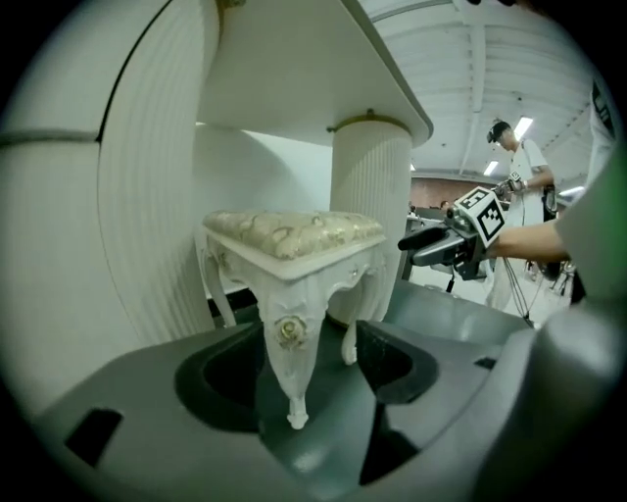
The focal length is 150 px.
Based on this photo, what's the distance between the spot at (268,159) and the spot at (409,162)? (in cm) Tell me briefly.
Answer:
Around 52.8 cm.
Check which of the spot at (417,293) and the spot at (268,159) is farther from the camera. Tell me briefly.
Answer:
The spot at (417,293), I'd say.
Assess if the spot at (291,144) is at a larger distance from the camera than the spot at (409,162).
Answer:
Yep
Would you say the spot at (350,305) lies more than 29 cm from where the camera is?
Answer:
Yep
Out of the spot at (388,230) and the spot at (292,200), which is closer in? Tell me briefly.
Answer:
I'd say the spot at (388,230).
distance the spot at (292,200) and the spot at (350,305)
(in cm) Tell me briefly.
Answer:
approx 52.8 cm
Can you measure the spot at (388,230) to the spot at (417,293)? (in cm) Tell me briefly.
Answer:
My estimate is 64.3 cm.
